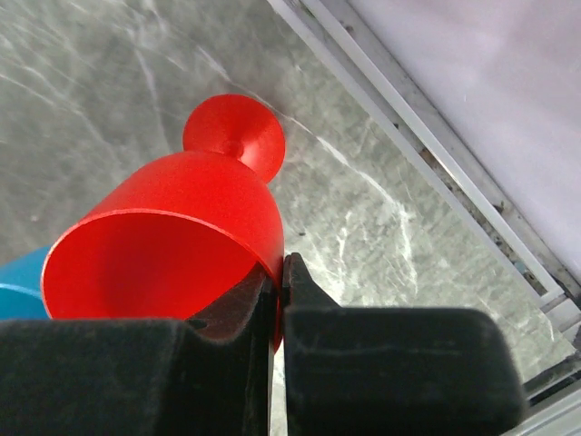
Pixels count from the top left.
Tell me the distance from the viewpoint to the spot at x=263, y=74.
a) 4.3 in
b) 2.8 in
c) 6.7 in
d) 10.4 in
d) 10.4 in
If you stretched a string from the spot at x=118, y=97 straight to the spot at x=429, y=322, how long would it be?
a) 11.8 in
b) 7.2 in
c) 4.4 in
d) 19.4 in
a) 11.8 in
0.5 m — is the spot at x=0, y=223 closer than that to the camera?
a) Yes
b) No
a) Yes
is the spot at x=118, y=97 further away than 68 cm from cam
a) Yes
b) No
b) No
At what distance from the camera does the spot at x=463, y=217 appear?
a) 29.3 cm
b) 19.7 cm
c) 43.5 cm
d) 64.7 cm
a) 29.3 cm
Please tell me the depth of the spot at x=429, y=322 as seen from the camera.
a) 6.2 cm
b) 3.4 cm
b) 3.4 cm
